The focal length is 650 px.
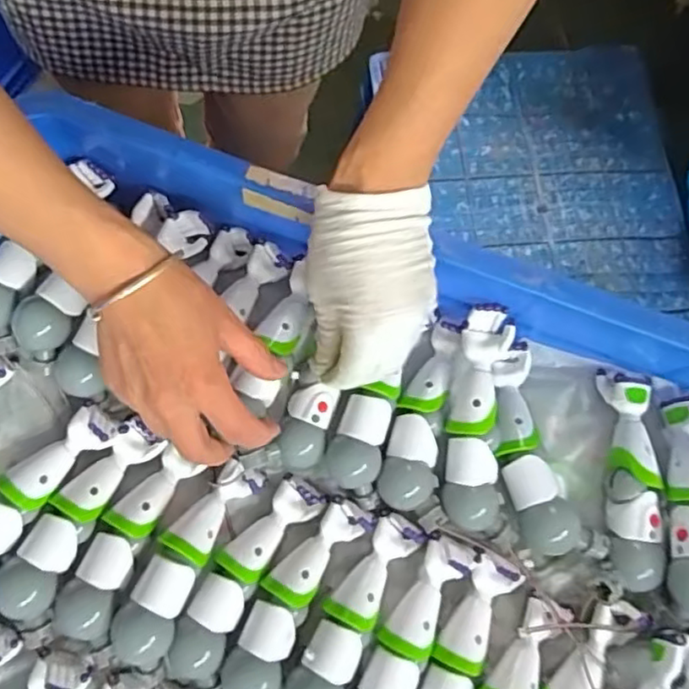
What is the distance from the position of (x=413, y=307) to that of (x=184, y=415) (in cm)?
14.1

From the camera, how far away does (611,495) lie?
451mm

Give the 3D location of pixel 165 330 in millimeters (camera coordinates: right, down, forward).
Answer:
(-97, -7, 340)

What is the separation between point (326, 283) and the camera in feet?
1.181

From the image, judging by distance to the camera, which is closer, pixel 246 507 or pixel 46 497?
pixel 46 497

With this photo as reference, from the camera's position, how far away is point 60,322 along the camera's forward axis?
404 millimetres

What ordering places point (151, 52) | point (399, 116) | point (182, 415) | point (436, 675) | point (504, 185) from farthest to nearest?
point (504, 185)
point (151, 52)
point (436, 675)
point (182, 415)
point (399, 116)

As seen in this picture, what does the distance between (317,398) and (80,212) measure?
19.9 centimetres

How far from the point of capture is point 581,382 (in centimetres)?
48.4

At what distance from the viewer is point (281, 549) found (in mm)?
435

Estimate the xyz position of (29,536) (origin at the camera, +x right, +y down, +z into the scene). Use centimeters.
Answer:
(-19.4, 11.9, 38.6)

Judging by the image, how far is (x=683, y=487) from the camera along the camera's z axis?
0.442 meters

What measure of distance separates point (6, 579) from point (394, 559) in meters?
0.244

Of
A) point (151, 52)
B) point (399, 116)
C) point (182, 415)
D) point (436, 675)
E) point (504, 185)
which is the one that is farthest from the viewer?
point (504, 185)

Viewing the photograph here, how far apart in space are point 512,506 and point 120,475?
0.260 metres

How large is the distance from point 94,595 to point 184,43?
43.3 cm

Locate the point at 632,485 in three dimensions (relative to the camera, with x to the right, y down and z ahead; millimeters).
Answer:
(182, 89, 443)

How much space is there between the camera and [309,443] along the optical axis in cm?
43.9

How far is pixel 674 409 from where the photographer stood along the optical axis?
46.7 cm

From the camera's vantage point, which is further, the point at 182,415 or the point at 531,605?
the point at 531,605

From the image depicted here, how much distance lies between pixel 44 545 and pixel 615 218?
81.2 centimetres

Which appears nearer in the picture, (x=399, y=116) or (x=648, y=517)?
(x=399, y=116)

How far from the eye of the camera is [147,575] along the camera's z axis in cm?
39.2
